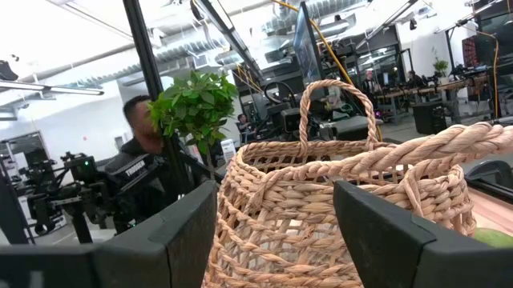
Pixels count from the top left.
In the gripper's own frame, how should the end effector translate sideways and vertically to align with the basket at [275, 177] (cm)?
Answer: right by 0.5, down by 4.1
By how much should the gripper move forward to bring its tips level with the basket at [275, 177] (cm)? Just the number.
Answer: 9.1
